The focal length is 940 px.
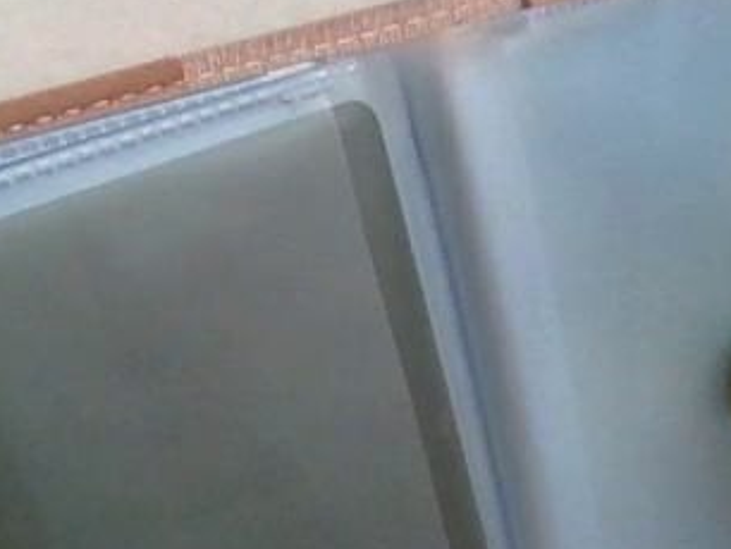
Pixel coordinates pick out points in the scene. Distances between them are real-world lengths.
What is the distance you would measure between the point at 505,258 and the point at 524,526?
3.3cm

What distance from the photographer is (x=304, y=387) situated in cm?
10.1

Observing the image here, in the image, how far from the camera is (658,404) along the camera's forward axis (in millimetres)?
127

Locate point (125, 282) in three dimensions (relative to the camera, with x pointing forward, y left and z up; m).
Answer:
(0.093, 0.024, -0.001)

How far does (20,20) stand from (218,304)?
35 mm

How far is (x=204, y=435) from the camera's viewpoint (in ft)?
0.319

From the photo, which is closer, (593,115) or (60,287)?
(60,287)

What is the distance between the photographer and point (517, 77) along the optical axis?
11.3 centimetres

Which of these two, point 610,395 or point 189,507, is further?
point 610,395

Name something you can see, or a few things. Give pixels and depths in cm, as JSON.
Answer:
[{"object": "card holder", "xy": [521, 297], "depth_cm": 11.4}, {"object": "grey card", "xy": [189, 538], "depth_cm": 9.7}]

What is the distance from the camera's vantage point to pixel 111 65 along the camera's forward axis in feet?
0.322

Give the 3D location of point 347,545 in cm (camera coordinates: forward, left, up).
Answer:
(10.5, 0.2, -3.1)

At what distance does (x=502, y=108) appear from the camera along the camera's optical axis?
4.39 inches

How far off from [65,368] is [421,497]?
4.4cm

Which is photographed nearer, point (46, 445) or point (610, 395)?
point (46, 445)

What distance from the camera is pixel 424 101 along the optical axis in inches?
4.23

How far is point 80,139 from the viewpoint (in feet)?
0.303
